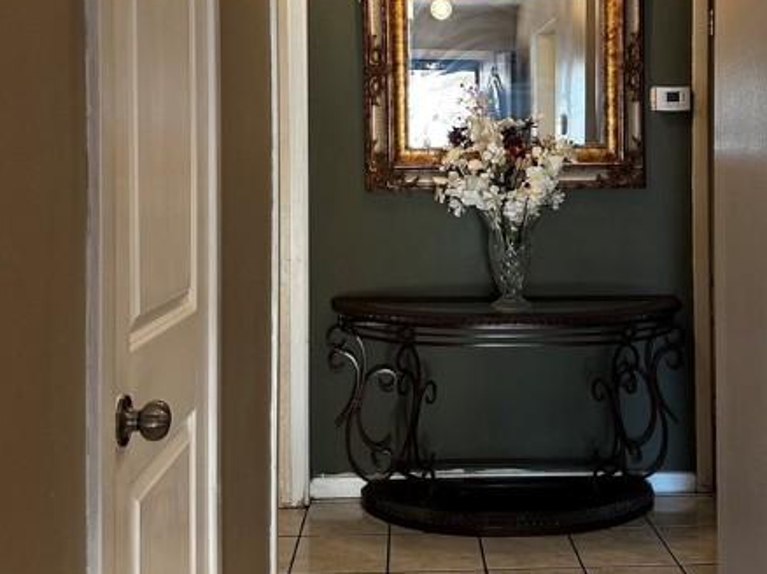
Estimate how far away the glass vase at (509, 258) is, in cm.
401.2
